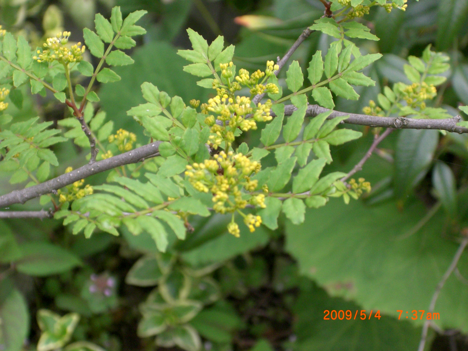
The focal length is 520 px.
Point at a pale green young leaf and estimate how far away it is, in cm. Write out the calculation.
Location: (295, 118)
Endpoints: (288, 142), (303, 94)
Span in the image = sqrt((303 - 288)^2 + (142 - 94)^2) = 50 px
Real span ≈ 1.8 cm
Distance = focal length * real span / span in the image = 520 * 1.8 / 50 = 18.7 cm
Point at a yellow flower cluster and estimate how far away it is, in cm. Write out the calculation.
Location: (226, 181)
Endpoints: (187, 166), (264, 195)
Span in the image = sqrt((264 - 187)^2 + (195 - 166)^2) = 82 px
Real span ≈ 2.6 cm
Distance = focal length * real span / span in the image = 520 * 2.6 / 82 = 16.5 cm
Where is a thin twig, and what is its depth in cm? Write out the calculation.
Location: (286, 58)
Endpoints: (253, 102), (309, 28)
Span in the image = sqrt((309 - 253)^2 + (102 - 28)^2) = 93 px
Real span ≈ 3.6 cm
Distance = focal length * real span / span in the image = 520 * 3.6 / 93 = 20.1 cm
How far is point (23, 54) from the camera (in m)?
0.200
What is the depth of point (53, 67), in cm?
20.4
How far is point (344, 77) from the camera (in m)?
0.195
